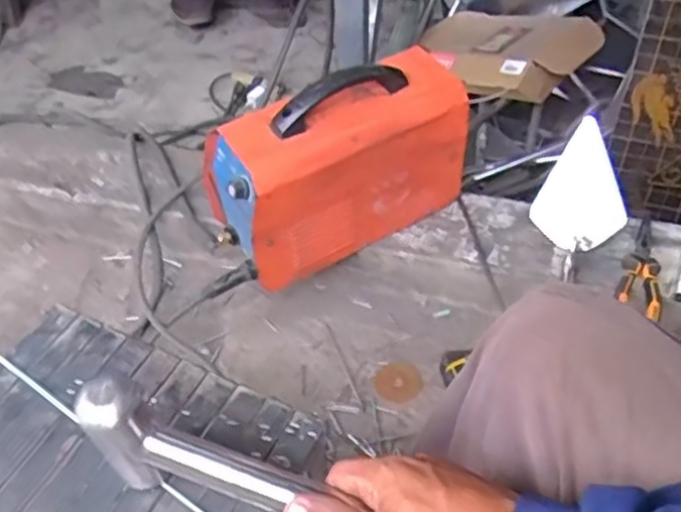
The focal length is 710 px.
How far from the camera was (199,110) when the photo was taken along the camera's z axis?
1.846 meters

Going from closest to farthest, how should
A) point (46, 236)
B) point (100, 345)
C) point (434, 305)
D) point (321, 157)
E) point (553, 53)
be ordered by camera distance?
1. point (100, 345)
2. point (321, 157)
3. point (434, 305)
4. point (46, 236)
5. point (553, 53)

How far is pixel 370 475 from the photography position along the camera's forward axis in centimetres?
39.7

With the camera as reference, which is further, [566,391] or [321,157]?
[321,157]

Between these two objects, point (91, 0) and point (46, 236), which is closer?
point (46, 236)

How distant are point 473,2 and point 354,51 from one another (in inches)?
24.50

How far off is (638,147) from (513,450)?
75.5cm

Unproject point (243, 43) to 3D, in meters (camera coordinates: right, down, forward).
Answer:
(-0.279, -0.609, 2.051)

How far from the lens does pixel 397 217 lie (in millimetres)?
1000

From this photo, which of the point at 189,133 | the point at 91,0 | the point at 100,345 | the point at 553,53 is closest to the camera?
the point at 100,345

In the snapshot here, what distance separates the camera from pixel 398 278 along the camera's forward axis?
102.2 cm

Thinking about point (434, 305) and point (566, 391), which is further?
point (434, 305)

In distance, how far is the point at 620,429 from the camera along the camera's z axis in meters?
0.405

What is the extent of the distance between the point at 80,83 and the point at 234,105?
434 mm

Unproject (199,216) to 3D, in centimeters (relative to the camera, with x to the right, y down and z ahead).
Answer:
(-20.6, -5.8, 104.8)

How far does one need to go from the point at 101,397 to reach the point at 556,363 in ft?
0.876

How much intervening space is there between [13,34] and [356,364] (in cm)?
159.5

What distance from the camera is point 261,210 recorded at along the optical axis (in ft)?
2.798

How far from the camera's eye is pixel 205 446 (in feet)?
1.444

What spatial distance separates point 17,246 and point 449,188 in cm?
70.3

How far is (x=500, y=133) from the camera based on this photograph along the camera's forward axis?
167.9 centimetres

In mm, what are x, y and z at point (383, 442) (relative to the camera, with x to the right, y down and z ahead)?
(55, 239, 914)

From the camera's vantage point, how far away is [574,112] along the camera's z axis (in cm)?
172.8
